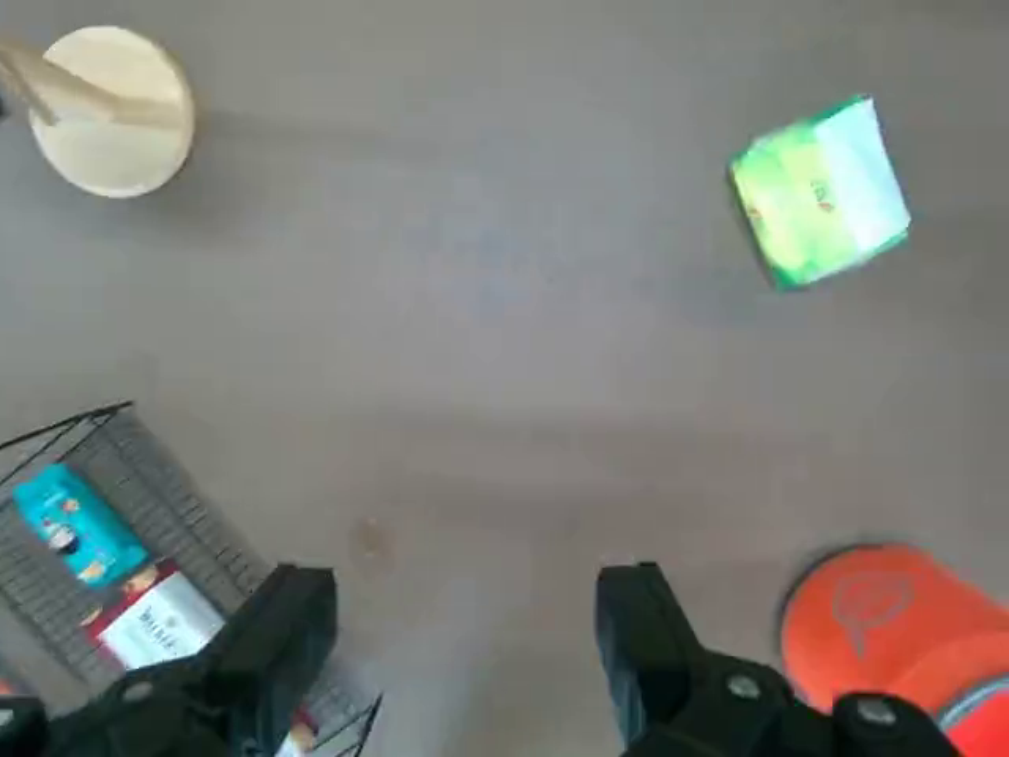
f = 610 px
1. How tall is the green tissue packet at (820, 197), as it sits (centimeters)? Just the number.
6.9
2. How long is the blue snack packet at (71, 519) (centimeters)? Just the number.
12.3
